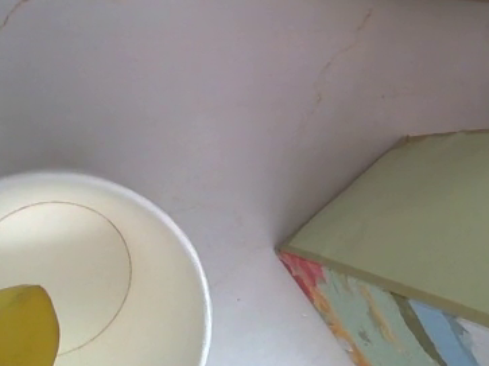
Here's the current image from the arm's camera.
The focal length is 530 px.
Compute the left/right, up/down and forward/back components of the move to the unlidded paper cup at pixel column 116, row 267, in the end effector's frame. 8.5 cm left, then 8.3 cm down, then 10.4 cm forward
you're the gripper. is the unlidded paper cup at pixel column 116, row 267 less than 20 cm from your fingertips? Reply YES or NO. YES
